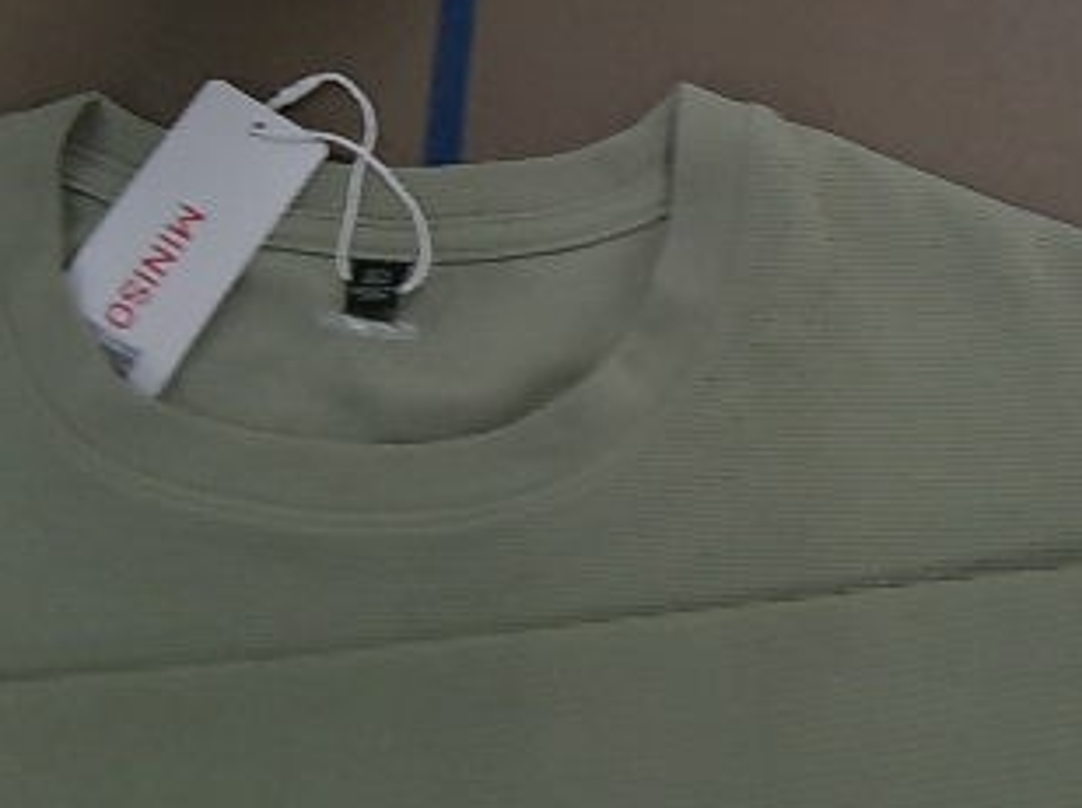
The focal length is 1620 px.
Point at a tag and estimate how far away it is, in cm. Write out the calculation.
Location: (187, 225)
Edge pixels: (103, 344), (268, 109)
Apparent size = sqrt((268 - 103)^2 + (344 - 109)^2) = 287 px
Actual size ≈ 7.4 cm
Depth = focal length * actual size / apparent size = 1620 * 7.4 / 287 = 41.8 cm
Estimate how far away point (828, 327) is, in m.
0.408
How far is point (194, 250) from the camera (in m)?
0.424
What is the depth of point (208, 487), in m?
0.407
